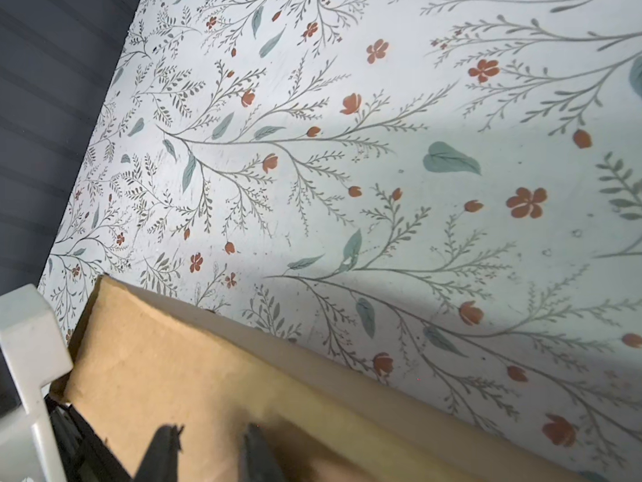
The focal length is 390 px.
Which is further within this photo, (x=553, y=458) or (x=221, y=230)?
(x=221, y=230)

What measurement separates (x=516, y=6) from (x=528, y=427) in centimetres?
21.6

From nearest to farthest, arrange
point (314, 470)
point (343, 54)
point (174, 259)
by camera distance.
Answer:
point (314, 470) < point (343, 54) < point (174, 259)

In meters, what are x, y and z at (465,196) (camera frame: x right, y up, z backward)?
(0.076, 0.025, -0.253)

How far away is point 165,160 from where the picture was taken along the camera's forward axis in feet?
1.29

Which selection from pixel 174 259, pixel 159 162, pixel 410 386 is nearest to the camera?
pixel 410 386

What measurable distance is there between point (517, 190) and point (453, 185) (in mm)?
30

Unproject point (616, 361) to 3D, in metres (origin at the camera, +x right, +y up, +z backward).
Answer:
(0.119, -0.047, -0.211)

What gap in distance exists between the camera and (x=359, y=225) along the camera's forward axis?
0.28 meters

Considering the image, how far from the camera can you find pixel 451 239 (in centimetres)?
25.1

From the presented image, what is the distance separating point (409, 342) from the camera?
0.811 feet

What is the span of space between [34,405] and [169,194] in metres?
0.28

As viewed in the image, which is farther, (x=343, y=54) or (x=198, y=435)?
(x=343, y=54)

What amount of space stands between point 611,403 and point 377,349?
0.10m

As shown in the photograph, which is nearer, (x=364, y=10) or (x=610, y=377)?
(x=610, y=377)

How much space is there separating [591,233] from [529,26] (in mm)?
116

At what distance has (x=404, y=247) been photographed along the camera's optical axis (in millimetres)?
261

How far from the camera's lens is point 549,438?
0.21m

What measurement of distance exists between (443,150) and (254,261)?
147 millimetres

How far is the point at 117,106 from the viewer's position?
1.546 ft

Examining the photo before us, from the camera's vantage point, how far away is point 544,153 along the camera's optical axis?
242 mm

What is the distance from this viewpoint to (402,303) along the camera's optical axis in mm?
254

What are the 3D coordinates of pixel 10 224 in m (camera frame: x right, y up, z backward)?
(-0.424, 0.020, -0.448)
